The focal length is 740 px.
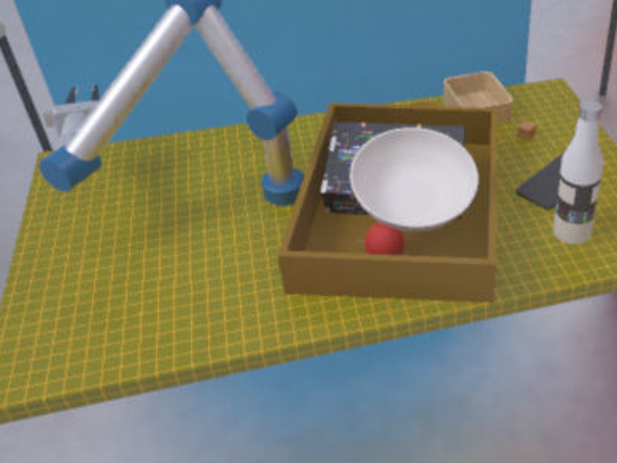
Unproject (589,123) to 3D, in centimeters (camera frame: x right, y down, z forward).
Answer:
(38.3, -14.9, 96.1)

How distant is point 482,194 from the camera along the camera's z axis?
119.7 cm

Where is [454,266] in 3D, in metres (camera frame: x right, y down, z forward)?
(0.196, 0.048, 0.987)

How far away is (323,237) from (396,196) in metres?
0.133

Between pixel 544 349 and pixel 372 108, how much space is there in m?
0.806

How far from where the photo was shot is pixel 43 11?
59.20 inches

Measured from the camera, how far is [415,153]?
1149 millimetres

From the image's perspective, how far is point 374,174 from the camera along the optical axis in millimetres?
1135

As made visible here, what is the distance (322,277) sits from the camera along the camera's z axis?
1.050m

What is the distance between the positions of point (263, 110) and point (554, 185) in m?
0.489

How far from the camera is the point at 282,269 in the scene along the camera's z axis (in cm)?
105.4

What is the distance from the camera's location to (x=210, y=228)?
1.218 meters

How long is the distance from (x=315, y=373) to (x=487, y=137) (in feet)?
2.505

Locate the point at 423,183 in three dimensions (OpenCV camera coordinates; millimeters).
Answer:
(178, -74, 1134)

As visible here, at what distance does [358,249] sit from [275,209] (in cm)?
17.5

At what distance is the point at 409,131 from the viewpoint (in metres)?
1.134

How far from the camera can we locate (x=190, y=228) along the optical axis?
1224mm
